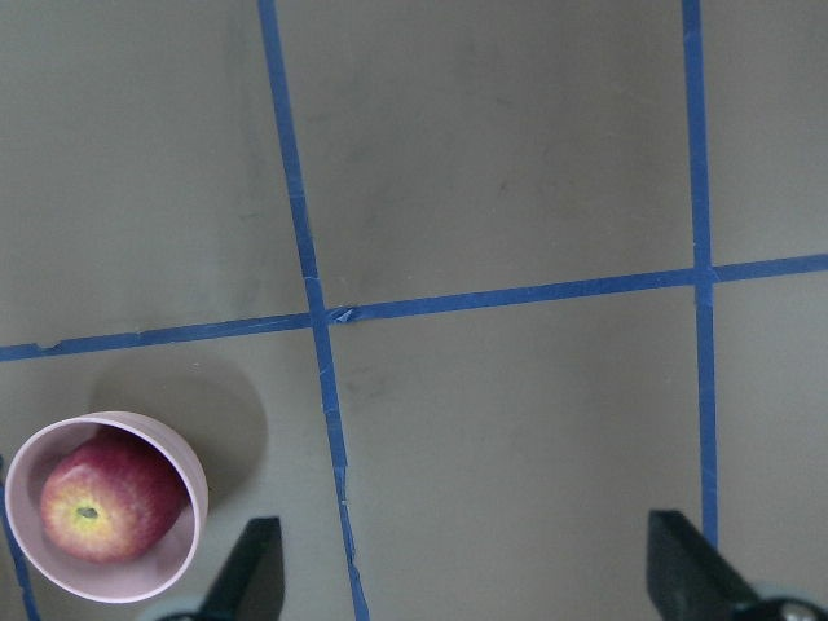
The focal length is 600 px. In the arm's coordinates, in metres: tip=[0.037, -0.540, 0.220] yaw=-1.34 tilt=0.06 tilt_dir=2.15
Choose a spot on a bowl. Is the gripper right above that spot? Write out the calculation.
Bowl: at (131, 581)
Spot straight below the gripper: (458, 360)
Offset right in the image: about -0.207 m
Offset up in the image: about -0.132 m
Image right, in the arm's axes = (cos(yaw), sin(yaw)) = (cos(-1.34), sin(-1.34)) = (0.229, -0.973)
Image up, in the arm's axes = (-sin(yaw), cos(yaw)) = (0.973, 0.229)
Move = offset right * image right + offset up * image up = -0.207 * (0.229, -0.973) + (-0.132) * (0.973, 0.229) = (-0.176, 0.171) m
New position = tip + move = (0.037, -0.540) + (-0.176, 0.171) = (-0.139, -0.369) m
Distance to move = sqrt((-0.176)^2 + 0.171^2) = 0.245 m
Lined up (within 0.02 m)? 0.245 >= 0.02, so no
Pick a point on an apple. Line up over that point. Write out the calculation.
Apple: at (113, 497)
Spot straight below the gripper: (458, 360)
Offset right in the image: about -0.196 m
Offset up in the image: about -0.064 m
Image right, in the arm's axes = (cos(yaw), sin(yaw)) = (cos(-1.34), sin(-1.34)) = (0.229, -0.973)
Image up, in the arm's axes = (-sin(yaw), cos(yaw)) = (0.973, 0.229)
Move = offset right * image right + offset up * image up = -0.196 * (0.229, -0.973) + (-0.064) * (0.973, 0.229) = (-0.107, 0.176) m
New position = tip + move = (0.037, -0.540) + (-0.107, 0.176) = (-0.070, -0.364) m
Distance to move = sqrt((-0.107)^2 + 0.176^2) = 0.206 m
Lined up to begin with (within 0.02 m)? 0.206 >= 0.02, so no
